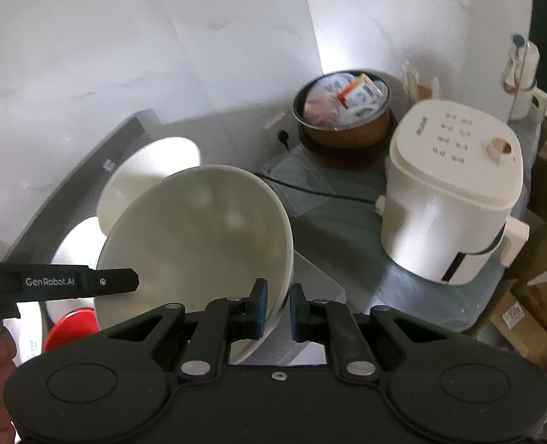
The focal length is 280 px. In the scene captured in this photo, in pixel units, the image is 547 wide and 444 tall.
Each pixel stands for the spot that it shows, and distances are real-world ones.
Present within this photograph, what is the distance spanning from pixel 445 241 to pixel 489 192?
0.363 feet

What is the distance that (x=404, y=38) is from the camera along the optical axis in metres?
0.516

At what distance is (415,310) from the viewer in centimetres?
46.4

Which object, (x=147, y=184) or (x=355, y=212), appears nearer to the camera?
(x=147, y=184)

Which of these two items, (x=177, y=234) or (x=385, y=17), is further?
(x=385, y=17)

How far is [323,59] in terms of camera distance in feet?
2.552

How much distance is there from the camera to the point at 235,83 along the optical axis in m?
0.644

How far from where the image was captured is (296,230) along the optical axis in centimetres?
62.5

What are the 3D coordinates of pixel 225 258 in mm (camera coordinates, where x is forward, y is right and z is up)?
(209, -37, -28)

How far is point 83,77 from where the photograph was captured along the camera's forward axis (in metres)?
0.387

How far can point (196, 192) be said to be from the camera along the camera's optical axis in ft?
0.664

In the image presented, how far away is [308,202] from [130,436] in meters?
0.611

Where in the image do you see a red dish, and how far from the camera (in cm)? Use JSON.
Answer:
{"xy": [71, 328], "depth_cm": 23.5}

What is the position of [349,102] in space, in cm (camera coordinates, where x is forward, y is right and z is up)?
(57.6, 17.2, 27.2)

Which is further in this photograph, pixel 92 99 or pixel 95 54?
pixel 92 99

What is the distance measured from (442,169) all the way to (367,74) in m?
0.427

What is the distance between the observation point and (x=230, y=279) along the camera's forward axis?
0.658 ft

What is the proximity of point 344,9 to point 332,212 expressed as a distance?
0.545 metres
